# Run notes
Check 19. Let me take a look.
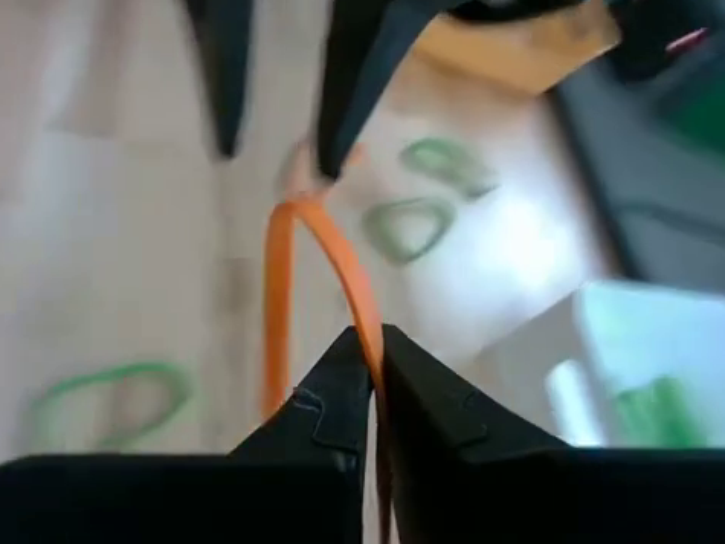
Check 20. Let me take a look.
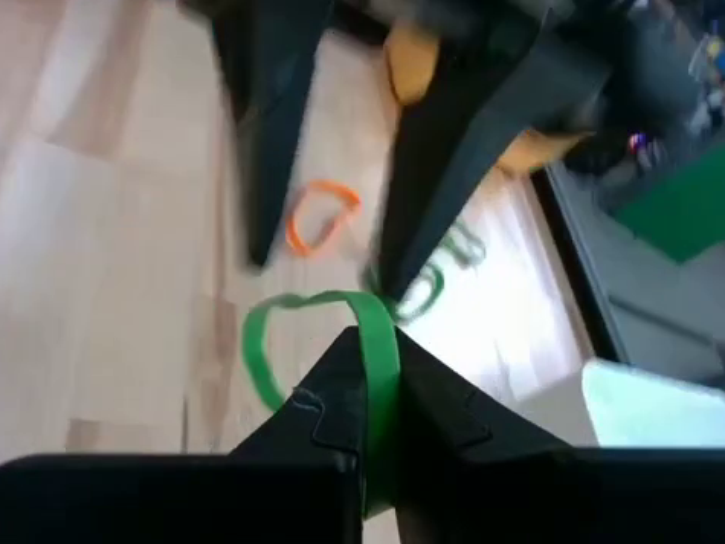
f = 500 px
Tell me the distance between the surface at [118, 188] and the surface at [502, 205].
13.7 inches
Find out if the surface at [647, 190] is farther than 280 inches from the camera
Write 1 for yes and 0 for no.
0
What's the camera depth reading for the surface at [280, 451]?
2.3 inches
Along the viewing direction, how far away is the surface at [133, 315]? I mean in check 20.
8.4 inches
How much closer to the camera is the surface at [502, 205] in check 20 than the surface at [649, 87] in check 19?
101.9 inches
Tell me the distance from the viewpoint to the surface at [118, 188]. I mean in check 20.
9.4 inches
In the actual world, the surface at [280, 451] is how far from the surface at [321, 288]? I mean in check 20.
9.1 inches
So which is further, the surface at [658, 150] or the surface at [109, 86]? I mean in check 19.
The surface at [658, 150]
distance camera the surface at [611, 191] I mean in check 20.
124.7 inches
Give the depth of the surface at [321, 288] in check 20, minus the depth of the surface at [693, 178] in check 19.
-99.0 inches
